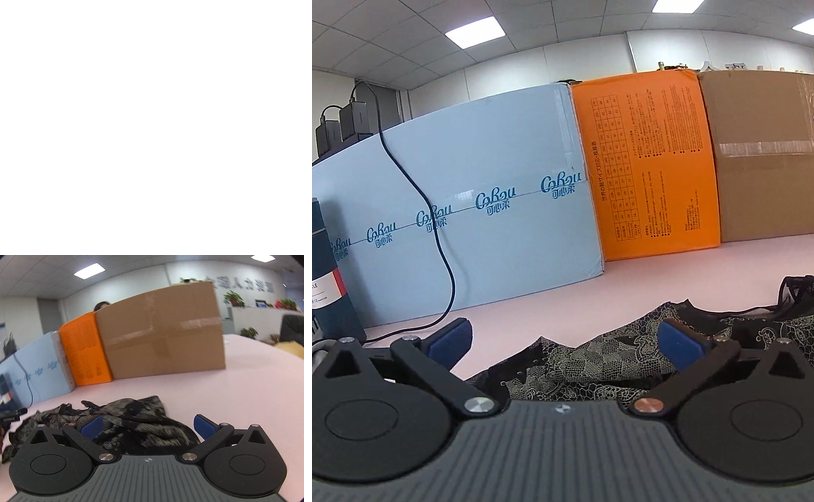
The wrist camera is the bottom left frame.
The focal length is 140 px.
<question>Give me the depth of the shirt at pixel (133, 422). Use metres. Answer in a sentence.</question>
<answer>The range from the camera to the shirt at pixel (133, 422) is 0.20 metres.</answer>
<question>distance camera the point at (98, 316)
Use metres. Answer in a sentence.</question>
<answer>The range from the camera to the point at (98, 316) is 0.45 metres.</answer>
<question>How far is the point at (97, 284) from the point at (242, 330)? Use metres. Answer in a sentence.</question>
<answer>The distance from the point at (97, 284) to the point at (242, 330) is 4.04 metres.</answer>
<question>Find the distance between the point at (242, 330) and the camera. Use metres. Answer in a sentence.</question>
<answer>From where the picture was taken, the point at (242, 330) is about 2.20 metres away.</answer>
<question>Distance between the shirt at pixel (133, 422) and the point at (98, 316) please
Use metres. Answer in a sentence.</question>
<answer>The point at (98, 316) lies at a distance from the shirt at pixel (133, 422) of about 0.42 metres.</answer>
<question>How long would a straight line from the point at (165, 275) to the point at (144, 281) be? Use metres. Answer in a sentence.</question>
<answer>Measured in 3D, the distance from the point at (165, 275) to the point at (144, 281) is 0.63 metres.</answer>
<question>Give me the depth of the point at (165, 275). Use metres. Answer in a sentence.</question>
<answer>The point at (165, 275) sits 3.21 metres from the camera.</answer>
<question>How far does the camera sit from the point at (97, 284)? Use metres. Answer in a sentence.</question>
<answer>The point at (97, 284) appears at a camera distance of 3.33 metres.</answer>
